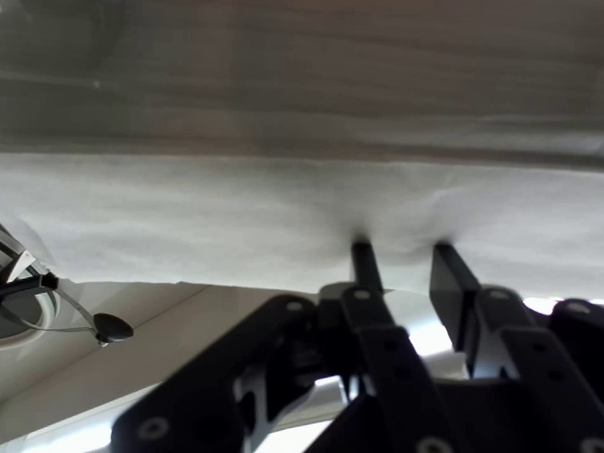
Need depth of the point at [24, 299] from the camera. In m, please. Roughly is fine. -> 0.55m.
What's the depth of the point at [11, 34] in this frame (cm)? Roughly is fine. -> 14cm.
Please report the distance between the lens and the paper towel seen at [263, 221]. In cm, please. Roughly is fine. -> Roughly 15cm.
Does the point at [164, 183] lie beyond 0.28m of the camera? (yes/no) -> No
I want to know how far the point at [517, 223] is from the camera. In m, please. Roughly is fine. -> 0.15m.
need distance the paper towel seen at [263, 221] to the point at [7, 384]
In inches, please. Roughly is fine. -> I'd say 41in.
